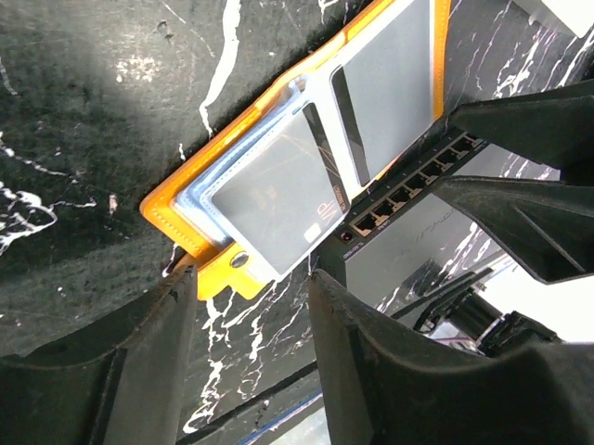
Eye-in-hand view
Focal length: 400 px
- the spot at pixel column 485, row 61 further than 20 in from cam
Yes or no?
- No.
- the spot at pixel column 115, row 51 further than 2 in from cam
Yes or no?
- Yes.
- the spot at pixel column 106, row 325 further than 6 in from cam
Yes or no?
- No.
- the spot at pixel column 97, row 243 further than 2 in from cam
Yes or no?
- Yes.
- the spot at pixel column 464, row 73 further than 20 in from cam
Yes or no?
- No.
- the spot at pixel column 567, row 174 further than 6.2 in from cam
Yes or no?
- Yes.
